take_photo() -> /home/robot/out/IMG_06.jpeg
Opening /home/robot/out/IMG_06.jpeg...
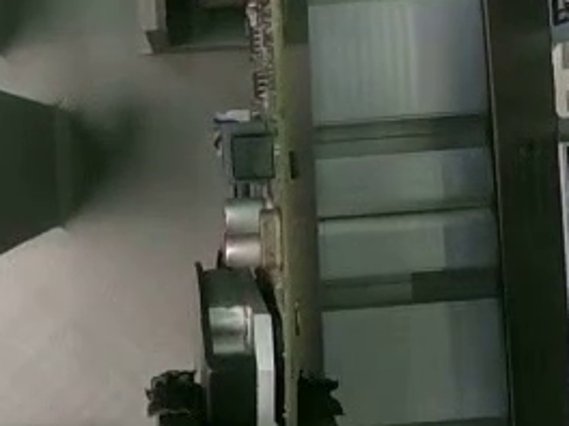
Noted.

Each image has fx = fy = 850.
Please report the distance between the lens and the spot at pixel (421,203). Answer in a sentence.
It's roughly 22.3 centimeters from the lens.
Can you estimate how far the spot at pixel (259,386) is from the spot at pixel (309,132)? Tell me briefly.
About 9.5 centimeters.
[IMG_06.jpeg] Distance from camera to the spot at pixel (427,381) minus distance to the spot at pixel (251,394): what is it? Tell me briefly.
About 9.1 centimeters further away.
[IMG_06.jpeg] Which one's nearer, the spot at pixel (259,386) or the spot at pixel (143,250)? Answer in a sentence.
The spot at pixel (259,386) is closer.
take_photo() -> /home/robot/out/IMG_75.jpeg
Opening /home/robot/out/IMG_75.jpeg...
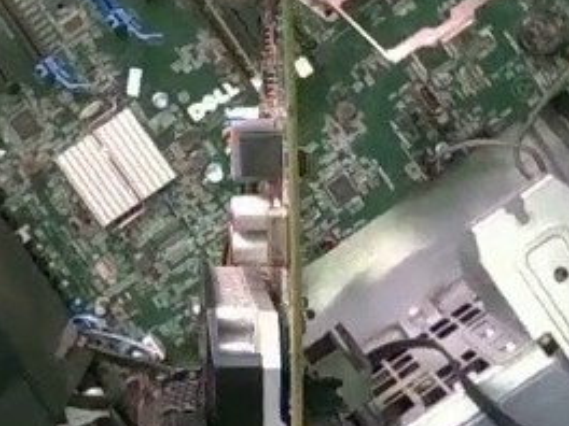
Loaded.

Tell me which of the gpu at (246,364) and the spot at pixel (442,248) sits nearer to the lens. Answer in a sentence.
The gpu at (246,364) is the nearer one.
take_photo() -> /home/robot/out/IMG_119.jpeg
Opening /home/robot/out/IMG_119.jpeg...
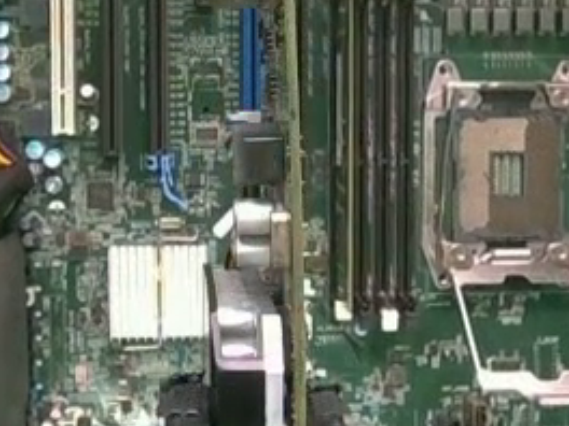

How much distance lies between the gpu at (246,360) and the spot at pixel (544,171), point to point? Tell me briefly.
About 28.9 centimeters apart.
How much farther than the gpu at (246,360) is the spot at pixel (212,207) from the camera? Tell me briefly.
Around 24.3 centimeters deeper.
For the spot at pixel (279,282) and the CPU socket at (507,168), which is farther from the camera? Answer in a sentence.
The CPU socket at (507,168) lies farther out.
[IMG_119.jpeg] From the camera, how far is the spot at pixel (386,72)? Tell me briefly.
Close to 37.8 centimeters.
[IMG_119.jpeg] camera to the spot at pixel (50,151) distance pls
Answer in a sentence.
It's roughly 35.9 centimeters from the lens.
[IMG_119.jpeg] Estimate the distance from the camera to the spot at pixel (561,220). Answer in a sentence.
That's 39.6 centimeters.
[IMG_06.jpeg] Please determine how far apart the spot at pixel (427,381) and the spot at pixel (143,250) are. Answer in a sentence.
The distance is about 8.1 centimeters.
